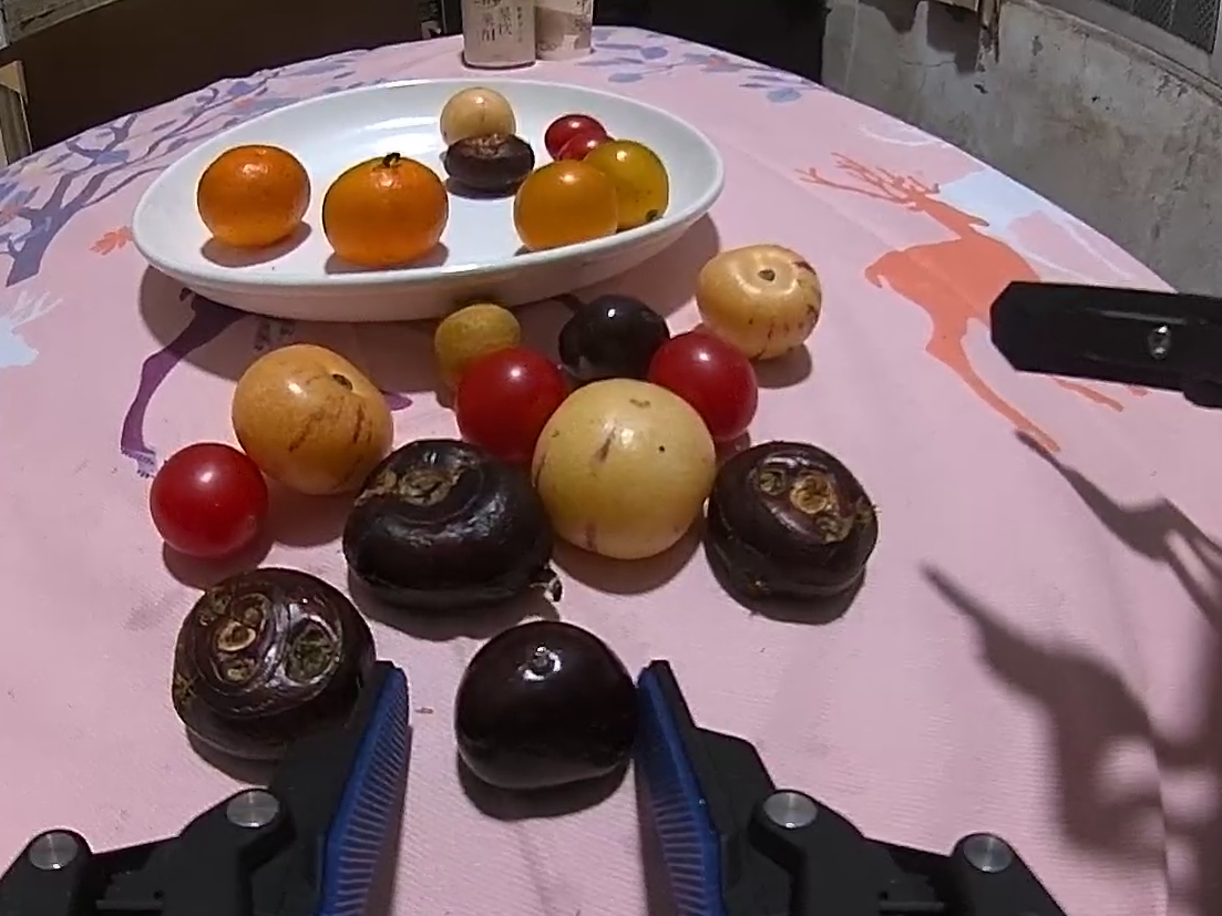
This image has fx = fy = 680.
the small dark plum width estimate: 0.03 m
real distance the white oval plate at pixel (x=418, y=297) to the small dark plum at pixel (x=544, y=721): 0.13 m
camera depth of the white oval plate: 0.19 m
